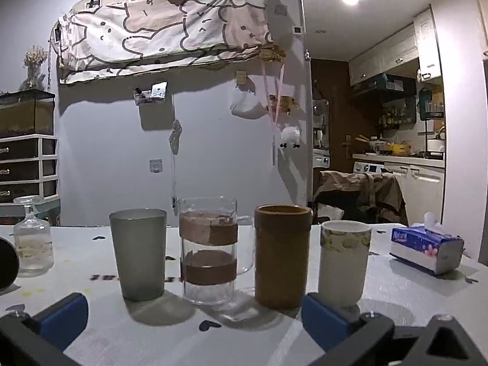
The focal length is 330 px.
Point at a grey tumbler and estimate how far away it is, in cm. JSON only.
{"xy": [140, 254], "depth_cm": 40.4}
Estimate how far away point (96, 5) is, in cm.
125.9
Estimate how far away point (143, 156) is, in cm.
139.1
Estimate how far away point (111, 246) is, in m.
0.67
